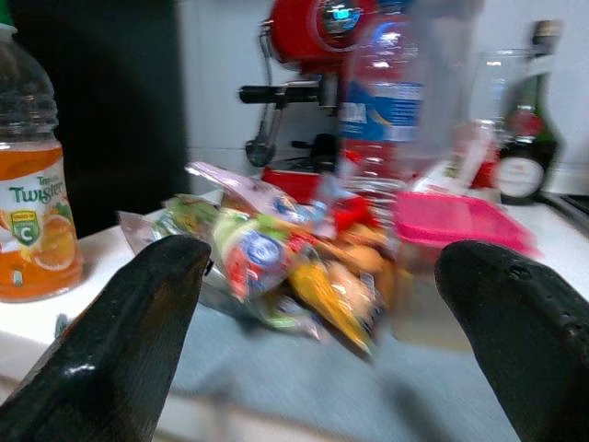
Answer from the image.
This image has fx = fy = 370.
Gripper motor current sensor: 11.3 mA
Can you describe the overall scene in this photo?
A cluttered kitchen-style counter holds a heap of colourful packets, several bottles, a lidded plastic container and an appliance behind them. Two dark gripper fingers reach in from the lower corners. Much of the scene is slightly blurry.
Of the juice bottle at (32, 211) and the packets at (275, 258), which is a longer way from the camera?
juice bottle
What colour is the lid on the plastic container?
Bright pink
Estimate depth: the surface at (145, 385). In cm, please. Digits only.
6.7
Depth reading at the surface at (385, 405), in cm? Digits only.
16.3
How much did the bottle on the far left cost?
The photo doesn't show its price, so I can't tell.
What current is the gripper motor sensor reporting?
11.3 mA
